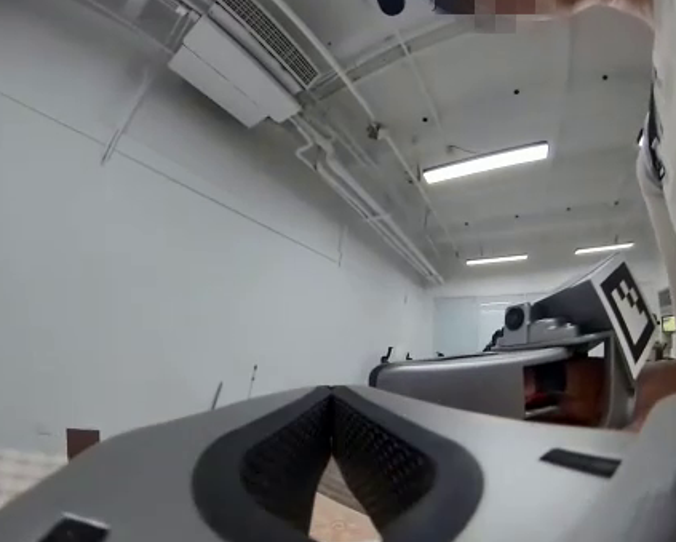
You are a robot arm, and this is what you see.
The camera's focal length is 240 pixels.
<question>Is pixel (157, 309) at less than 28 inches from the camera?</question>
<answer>No</answer>
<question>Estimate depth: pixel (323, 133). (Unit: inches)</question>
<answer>~77.5 inches</answer>
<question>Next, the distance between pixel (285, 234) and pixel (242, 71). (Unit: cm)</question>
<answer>~138.9 centimeters</answer>
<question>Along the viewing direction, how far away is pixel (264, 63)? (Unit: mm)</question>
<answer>~1281 millimeters</answer>
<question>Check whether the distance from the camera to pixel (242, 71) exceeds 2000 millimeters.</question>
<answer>No</answer>
